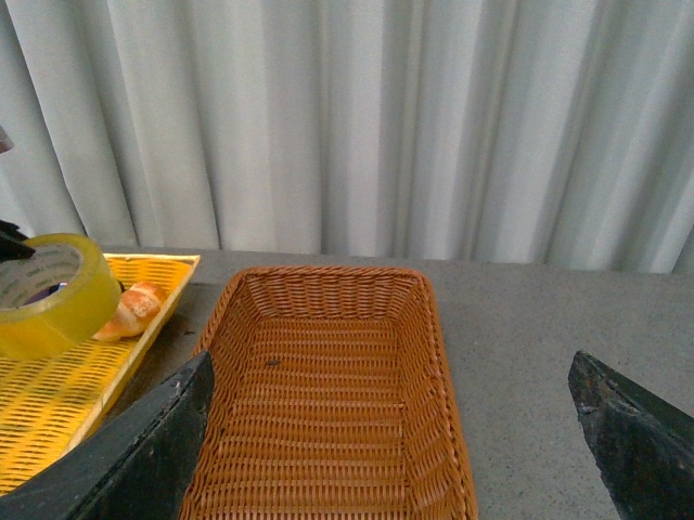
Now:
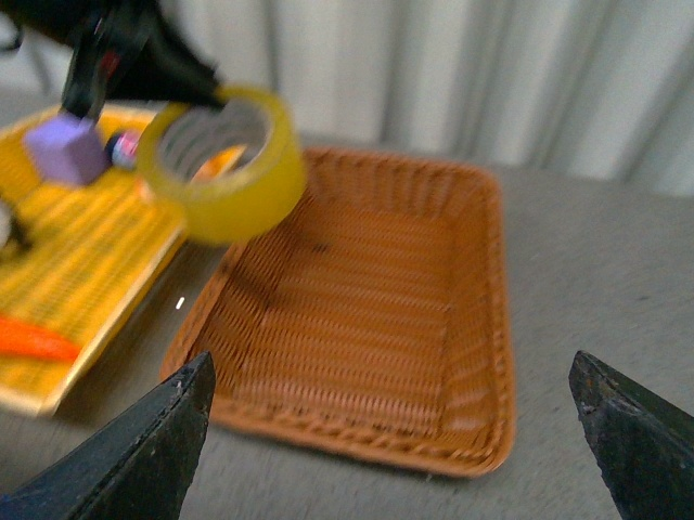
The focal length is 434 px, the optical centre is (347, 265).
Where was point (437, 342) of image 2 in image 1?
[396, 443]
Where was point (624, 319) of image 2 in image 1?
[565, 391]
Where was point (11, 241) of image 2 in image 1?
out of view
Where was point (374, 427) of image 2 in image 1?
out of view
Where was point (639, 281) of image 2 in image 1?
[572, 352]
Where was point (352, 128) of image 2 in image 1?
[293, 244]
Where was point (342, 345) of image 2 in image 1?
[301, 461]
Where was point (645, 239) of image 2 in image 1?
[570, 313]
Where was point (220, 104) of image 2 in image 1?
moved
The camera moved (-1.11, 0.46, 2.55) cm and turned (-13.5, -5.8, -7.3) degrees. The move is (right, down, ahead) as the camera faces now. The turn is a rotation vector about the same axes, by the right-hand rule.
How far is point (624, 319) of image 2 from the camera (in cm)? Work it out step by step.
In image 1: (565, 391)
Lens distortion: small
With the camera's turn undone = (565, 391) rotated by (13.5, 5.8, 7.3) degrees = (599, 319)
Disparity in x = 599 - 624 = -25 px
Pixels from centre = 599 - 347 = 252 px
Depth = (focal length · move right - pixels from centre · move ahead) / disparity = (434 · (-1.11) - 252 · 2.55) / (-25) = (-481.74 - 642.6) / (-25) = -1124.34 / (-25) = 45.0 cm
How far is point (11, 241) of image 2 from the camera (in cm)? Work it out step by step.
In image 1: out of view, so can't triangulate
Depth ≈ 46.6 cm
